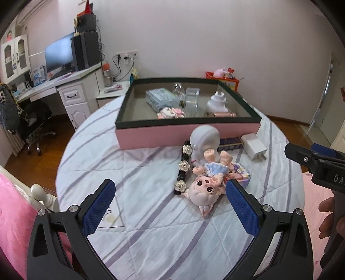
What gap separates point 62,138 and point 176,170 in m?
1.743

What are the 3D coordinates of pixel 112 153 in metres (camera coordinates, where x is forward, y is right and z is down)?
(0.221, -0.103, 0.021)

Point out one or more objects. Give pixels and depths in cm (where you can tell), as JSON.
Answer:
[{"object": "black flower strip", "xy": [183, 169], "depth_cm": 18.3}, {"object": "monitor", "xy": [60, 58]}, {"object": "office chair", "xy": [32, 120]}, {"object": "white charger", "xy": [254, 148], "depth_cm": 21.1}, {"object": "pink pig toy", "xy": [204, 191], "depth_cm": 14.8}]

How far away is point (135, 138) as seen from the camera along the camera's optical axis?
218 mm

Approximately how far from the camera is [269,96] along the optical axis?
1422 mm

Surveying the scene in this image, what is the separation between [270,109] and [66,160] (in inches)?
90.17

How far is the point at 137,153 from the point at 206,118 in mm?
131

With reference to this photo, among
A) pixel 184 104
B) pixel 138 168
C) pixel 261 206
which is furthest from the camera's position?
pixel 184 104

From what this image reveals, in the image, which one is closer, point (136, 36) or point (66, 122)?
point (136, 36)

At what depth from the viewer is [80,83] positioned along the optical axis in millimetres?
806

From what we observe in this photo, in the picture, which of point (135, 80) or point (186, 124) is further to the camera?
point (135, 80)

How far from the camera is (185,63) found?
48.43 inches

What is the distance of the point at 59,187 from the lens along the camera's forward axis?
0.161 meters

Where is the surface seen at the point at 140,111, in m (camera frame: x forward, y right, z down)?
(0.322, -0.071, -0.076)

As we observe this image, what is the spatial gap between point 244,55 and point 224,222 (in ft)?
5.439

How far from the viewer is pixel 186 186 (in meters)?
0.179

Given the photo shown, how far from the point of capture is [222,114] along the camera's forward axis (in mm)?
237

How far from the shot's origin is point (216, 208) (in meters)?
0.153
